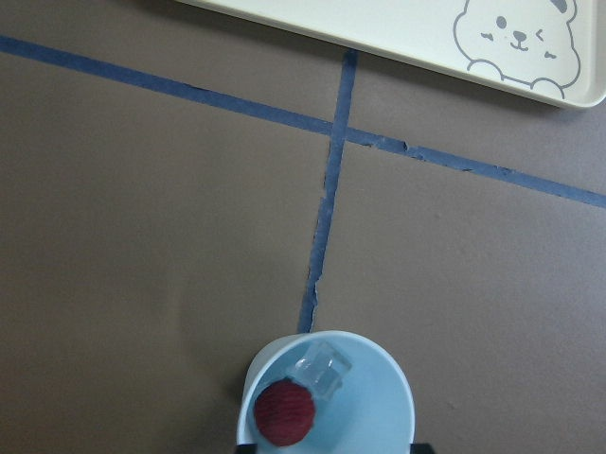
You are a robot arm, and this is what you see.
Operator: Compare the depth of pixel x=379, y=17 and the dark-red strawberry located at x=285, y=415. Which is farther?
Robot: Pixel x=379, y=17 sits farther back.
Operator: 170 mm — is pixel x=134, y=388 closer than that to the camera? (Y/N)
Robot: N
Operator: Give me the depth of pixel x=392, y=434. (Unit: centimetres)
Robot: 20.4 cm from the camera.
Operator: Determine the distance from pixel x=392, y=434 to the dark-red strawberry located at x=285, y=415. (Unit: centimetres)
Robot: Roughly 5.4 cm in a straight line.
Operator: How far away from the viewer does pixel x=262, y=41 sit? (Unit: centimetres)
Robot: Approximately 29.1 cm.
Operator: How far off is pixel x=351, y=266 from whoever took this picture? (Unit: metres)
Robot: I'd say 0.285 m.
